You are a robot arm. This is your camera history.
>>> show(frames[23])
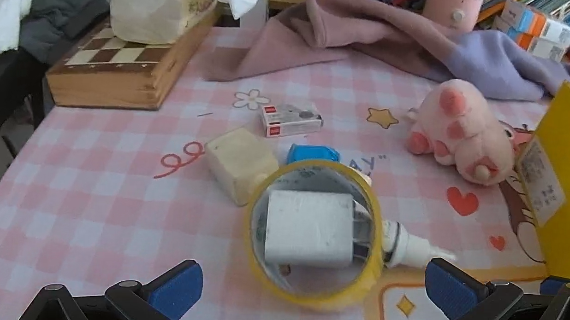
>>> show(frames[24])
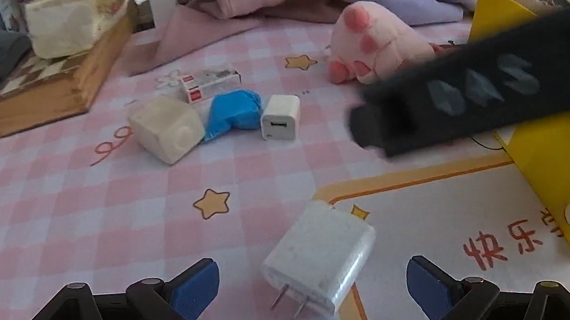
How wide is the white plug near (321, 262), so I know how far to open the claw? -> 4.4 cm.
